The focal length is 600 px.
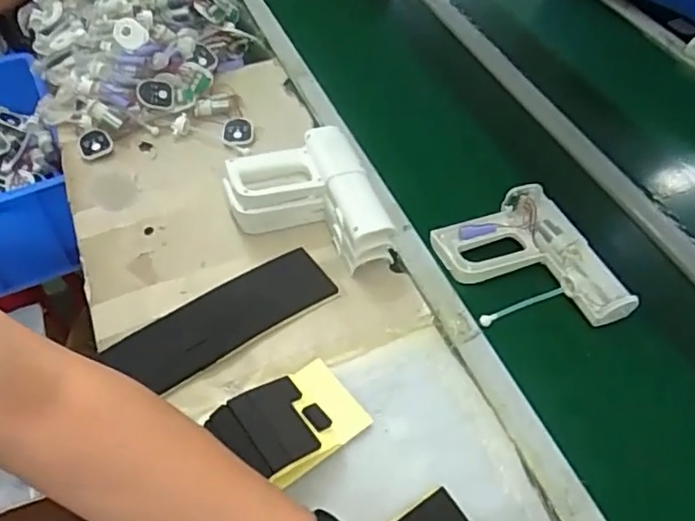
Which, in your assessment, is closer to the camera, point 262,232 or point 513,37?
point 262,232

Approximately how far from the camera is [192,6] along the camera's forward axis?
3.507 feet

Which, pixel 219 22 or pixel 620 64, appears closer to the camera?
pixel 219 22

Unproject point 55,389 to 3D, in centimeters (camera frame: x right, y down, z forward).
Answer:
(-16.6, 7.3, 33.9)

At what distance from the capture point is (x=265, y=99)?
1.036 m

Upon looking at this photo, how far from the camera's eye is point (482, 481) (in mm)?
662

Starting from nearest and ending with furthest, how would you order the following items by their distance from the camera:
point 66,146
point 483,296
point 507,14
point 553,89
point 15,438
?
1. point 15,438
2. point 483,296
3. point 66,146
4. point 507,14
5. point 553,89

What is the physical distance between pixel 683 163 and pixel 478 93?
21.86 inches

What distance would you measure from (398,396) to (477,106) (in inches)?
29.98

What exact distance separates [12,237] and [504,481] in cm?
81.7

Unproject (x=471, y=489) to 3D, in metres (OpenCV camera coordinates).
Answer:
(0.133, 0.246, 0.658)

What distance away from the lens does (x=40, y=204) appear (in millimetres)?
965

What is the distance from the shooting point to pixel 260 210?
0.803 metres

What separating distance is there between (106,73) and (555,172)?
91.1cm

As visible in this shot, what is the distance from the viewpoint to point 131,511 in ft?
1.178

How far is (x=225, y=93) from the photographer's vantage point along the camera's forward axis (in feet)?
3.265

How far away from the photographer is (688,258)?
2.872 feet

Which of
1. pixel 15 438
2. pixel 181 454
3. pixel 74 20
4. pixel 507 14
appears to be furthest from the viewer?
pixel 507 14

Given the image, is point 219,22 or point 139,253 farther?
point 219,22

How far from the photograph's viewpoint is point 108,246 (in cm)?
83.4

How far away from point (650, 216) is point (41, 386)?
859 millimetres

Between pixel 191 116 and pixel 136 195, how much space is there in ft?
0.557

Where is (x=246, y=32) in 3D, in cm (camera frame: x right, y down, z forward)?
(-18.8, -42.4, 110.3)
